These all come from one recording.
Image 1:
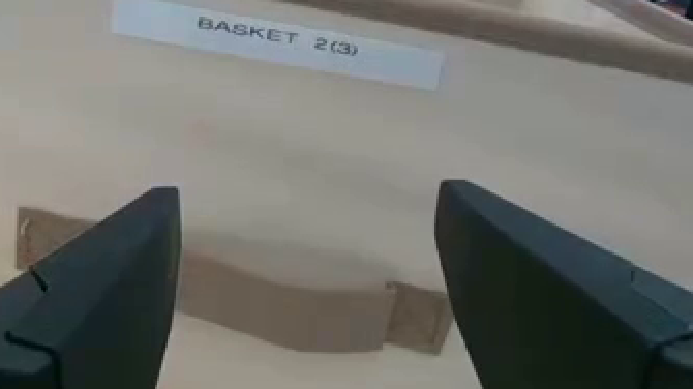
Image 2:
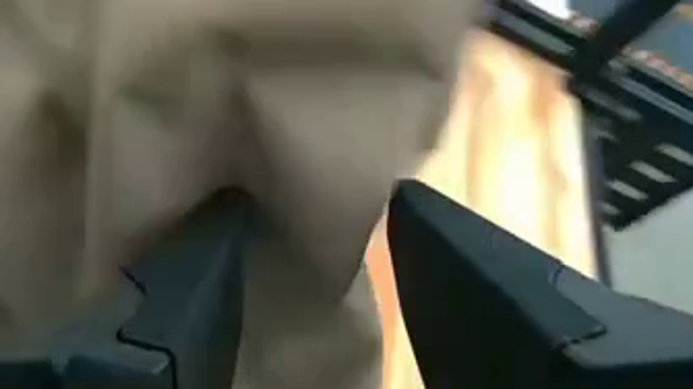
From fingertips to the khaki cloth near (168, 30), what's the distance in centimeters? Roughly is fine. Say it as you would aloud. Four centimetres.
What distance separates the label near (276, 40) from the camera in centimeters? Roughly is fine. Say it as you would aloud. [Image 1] Twenty centimetres.
